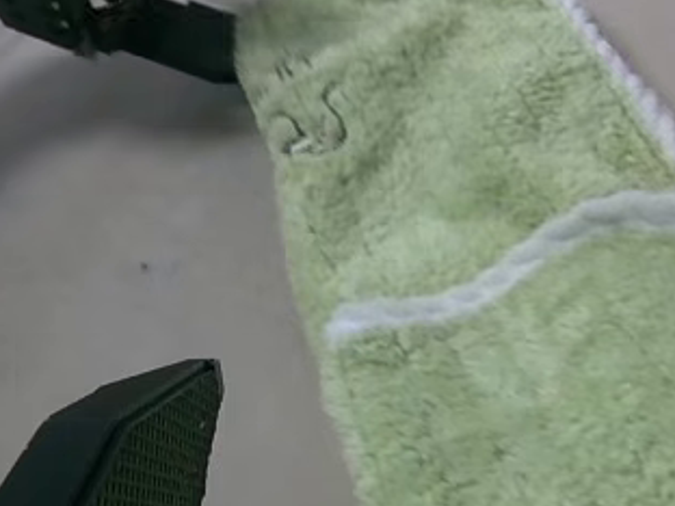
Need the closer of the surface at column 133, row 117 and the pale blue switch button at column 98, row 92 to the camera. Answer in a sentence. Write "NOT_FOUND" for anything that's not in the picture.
NOT_FOUND
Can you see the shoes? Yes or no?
no
Where in the image do you see the green cloth, and how far from the camera (in millimetres)? Write "NOT_FOUND" for anything that's not in the picture.
column 606, row 431, 180 mm
How far off is the surface at column 429, row 485 from the surface at column 368, row 241 in millimetres? Roughly is fine. Answer in a sentence.
That's roughly 86 mm.
